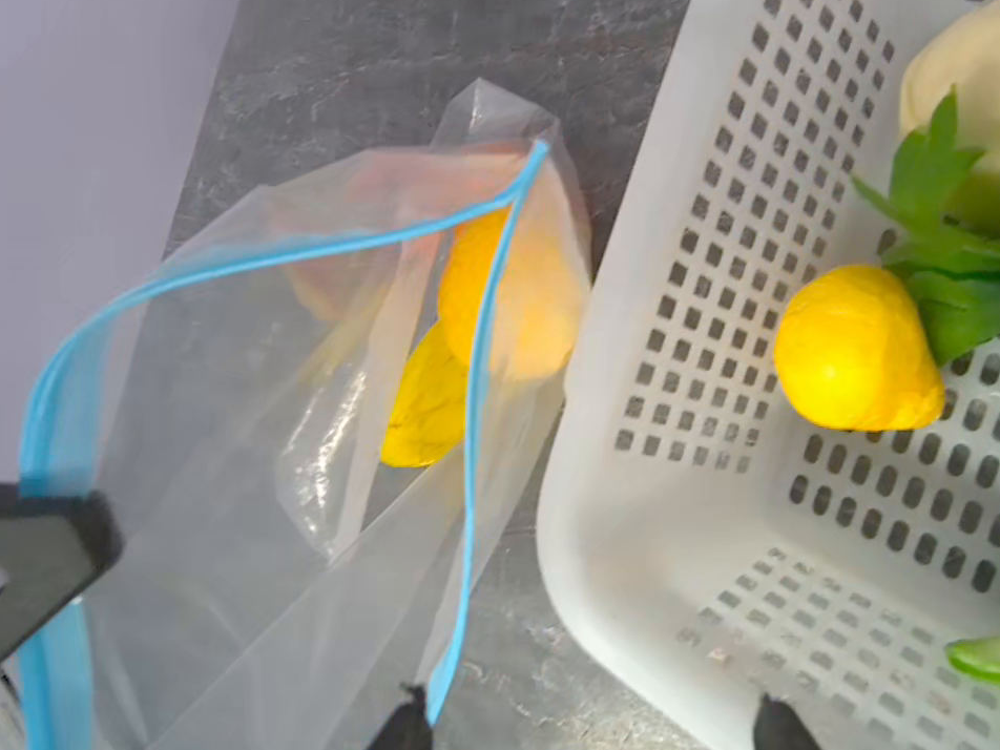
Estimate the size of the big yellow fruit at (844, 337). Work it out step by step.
Actual size ≈ 5.1 cm
Edges: (822, 275), (879, 430)
Apparent size = sqrt((879 - 822)^2 + (430 - 275)^2) = 165 px
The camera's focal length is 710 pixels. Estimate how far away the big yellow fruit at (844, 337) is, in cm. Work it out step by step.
Depth = focal length * actual size / apparent size = 710 * 5.1 / 165 = 21.9 cm
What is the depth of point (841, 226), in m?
0.273
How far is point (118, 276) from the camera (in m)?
0.591
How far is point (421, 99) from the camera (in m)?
0.427
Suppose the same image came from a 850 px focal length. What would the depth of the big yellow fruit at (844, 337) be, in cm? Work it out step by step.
Depth = focal length * actual size / apparent size = 850 * 5.1 / 165 = 26.3 cm
